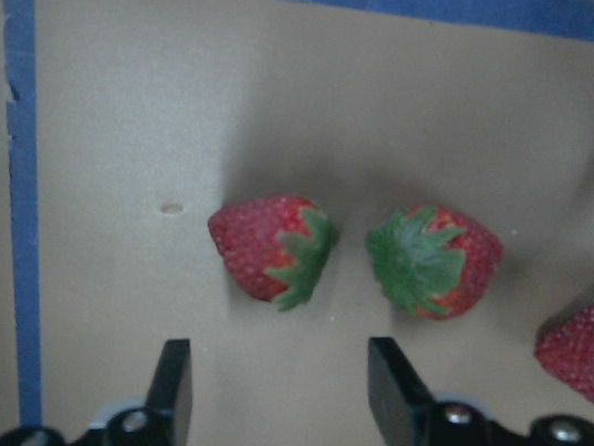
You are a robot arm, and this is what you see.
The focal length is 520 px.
1. Could you tell me the side and height adjustment to line the gripper up with the red strawberry at [274, 240]?
A: left 3 mm / down 45 mm
B: left 3 mm / up 45 mm
B
